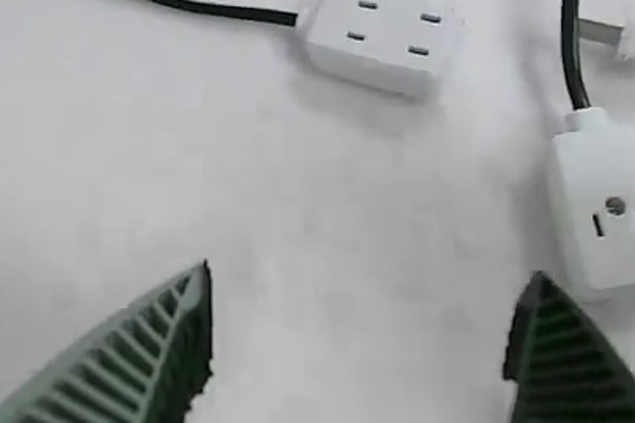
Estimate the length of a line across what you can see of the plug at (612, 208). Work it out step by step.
Actual size: about 5.3 cm
Edge pixels: (589, 109), (631, 288)
Apparent size = sqrt((631 - 589)^2 + (288 - 109)^2) = 184 px
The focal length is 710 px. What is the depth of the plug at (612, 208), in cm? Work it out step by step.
Depth = focal length * actual size / apparent size = 710 * 5.3 / 184 = 20.5 cm
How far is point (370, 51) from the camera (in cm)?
23.2
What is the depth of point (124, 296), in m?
0.244
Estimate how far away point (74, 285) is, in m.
0.249
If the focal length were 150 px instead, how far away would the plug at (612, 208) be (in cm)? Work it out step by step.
Depth = focal length * actual size / apparent size = 150 * 5.3 / 184 = 4.3 cm
